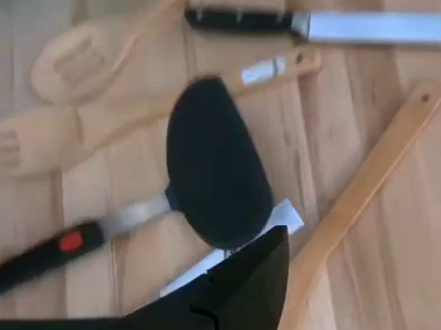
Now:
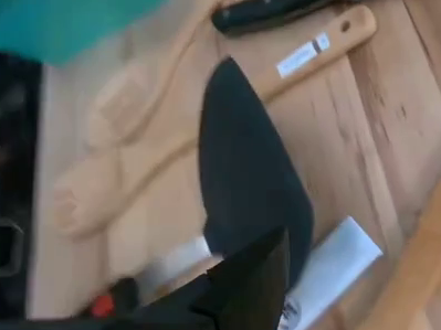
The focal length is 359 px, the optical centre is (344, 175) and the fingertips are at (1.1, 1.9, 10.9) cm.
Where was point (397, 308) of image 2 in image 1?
[309, 260]
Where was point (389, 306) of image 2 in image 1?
[305, 258]
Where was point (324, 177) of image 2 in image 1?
[269, 167]
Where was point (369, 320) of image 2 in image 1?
[291, 266]
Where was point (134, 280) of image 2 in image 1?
[98, 225]
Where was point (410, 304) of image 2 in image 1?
[317, 258]
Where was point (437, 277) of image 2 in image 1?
[336, 243]
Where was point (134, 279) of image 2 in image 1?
[98, 224]
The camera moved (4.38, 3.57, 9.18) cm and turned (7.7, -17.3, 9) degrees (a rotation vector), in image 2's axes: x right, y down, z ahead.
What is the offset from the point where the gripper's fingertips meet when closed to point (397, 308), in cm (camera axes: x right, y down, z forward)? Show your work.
In image 1: (309, 260)
Lens distortion: small
Without the rotation = (309, 260) rotated by (-7.7, 17.3, -9) degrees = (438, 312)
Disparity in x = 438 - 397 = 41 px
Pixels from centre = 438 - 344 = 94 px
Depth = (focal length * move right - pixels from centre * move ahead) / disparity = (359 * 4.38 - 94 * 9.18) / 41 = (1572.42 - 862.92) / 41 = 709.5 / 41 = 17.3 cm
Right of the camera = (x - centre x) * depth / focal length = (397 - 344) * 17.3 / 359 = 2.6 cm
Down from the camera = (y - centre y) * depth / focal length = (308 - 175) * 17.3 / 359 = 6.4 cm
Offset = (right, down, depth) - fingertips = (2.6, 6.4, 17.3) - (1.1, 1.9, 10.9) = (1.5, 4.5, 6.4) cm
Between the fingers? no
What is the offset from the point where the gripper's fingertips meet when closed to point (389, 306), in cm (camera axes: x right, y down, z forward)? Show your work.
In image 1: (305, 258)
Lens distortion: small
Without the rotation = (305, 258) rotated by (-7.7, 17.3, -9) degrees = (433, 310)
Disparity in x = 433 - 389 = 44 px
Pixels from centre = 433 - 344 = 89 px
Depth = (focal length * move right - pixels from centre * move ahead) / disparity = (359 * 4.38 - 89 * 9.18) / 44 = (1572.42 - 817.02) / 44 = 755.4 / 44 = 17.2 cm
Right of the camera = (x - centre x) * depth / focal length = (389 - 344) * 17.2 / 359 = 2.2 cm
Down from the camera = (y - centre y) * depth / focal length = (306 - 175) * 17.2 / 359 = 6.3 cm
Offset = (right, down, depth) - fingertips = (2.2, 6.3, 17.2) - (1.1, 1.9, 10.9) = (1.1, 4.4, 6.3) cm
Between the fingers? no
